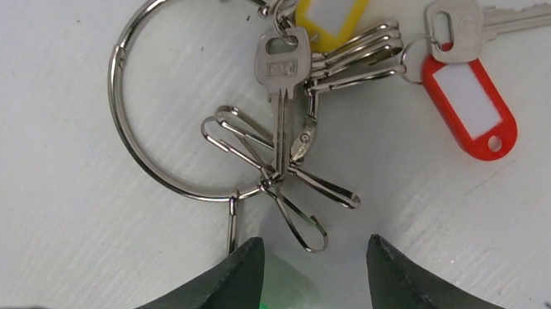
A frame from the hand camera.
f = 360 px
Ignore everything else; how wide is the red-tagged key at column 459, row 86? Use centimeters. 2.2 centimeters
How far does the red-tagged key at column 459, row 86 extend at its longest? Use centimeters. 4.2 centimeters
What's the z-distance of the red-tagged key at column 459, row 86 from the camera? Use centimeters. 13.7 centimeters
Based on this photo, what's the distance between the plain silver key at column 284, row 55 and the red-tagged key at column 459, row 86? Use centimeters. 6.8 centimeters
